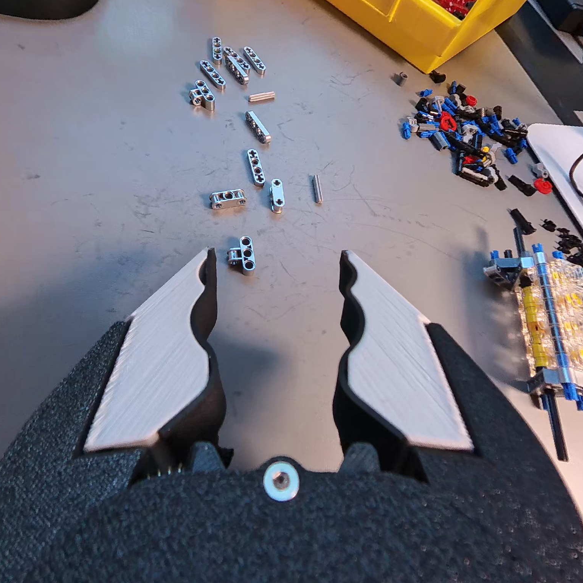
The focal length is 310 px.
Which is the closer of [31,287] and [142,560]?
[142,560]

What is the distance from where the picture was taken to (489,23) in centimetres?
34.1

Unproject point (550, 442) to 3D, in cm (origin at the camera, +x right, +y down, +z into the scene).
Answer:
(15.3, 8.8, 18.8)

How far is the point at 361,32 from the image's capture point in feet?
1.060

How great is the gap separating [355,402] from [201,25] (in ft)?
1.129

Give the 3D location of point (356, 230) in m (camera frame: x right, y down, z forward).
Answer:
(0.046, -0.044, 0.217)

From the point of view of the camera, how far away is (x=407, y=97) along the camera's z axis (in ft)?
0.967

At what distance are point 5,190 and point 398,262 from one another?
24.6 cm

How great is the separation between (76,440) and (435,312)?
0.201 metres

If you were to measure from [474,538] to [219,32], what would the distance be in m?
0.363

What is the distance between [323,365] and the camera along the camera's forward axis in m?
0.174

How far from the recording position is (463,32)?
277 mm

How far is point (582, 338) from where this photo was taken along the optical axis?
169mm

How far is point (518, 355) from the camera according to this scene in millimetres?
207

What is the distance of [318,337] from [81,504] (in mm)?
138

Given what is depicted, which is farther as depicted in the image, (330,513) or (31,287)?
(31,287)

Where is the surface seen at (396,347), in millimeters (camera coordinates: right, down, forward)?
(29, 15, 85)

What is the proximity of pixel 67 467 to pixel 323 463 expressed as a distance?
125 millimetres

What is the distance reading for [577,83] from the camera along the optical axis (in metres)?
0.388

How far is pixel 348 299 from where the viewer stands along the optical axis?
0.105m
